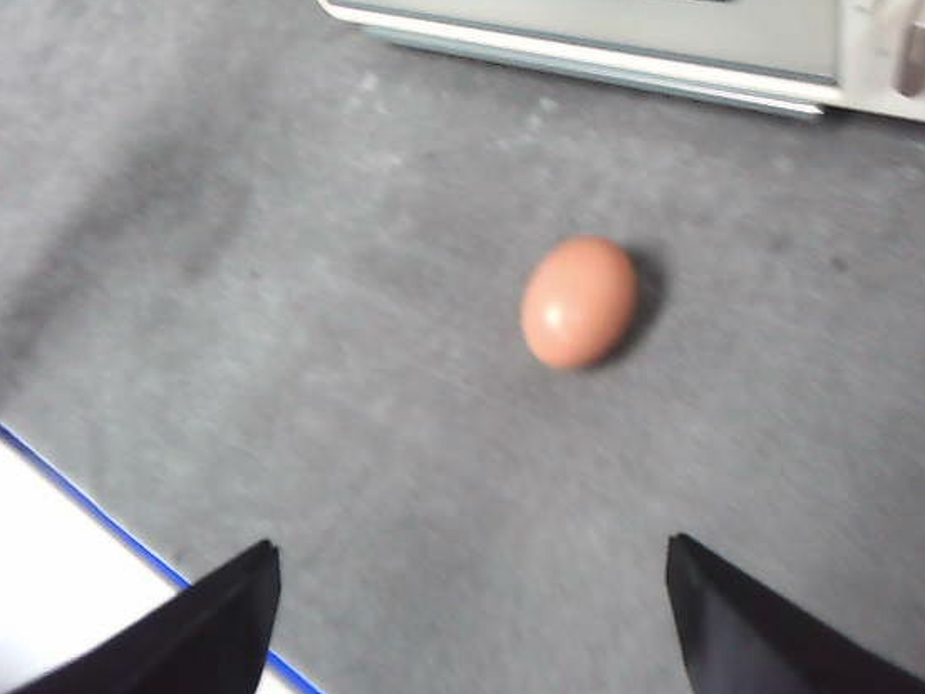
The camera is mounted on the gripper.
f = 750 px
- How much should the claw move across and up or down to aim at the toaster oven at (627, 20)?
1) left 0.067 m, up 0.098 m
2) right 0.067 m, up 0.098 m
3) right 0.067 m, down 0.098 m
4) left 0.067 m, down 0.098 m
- 2)
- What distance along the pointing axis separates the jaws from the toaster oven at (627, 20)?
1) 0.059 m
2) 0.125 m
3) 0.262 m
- 3)
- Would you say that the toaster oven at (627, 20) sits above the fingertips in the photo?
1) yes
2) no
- 1)
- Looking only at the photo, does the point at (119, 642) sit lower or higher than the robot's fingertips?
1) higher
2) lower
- 2)
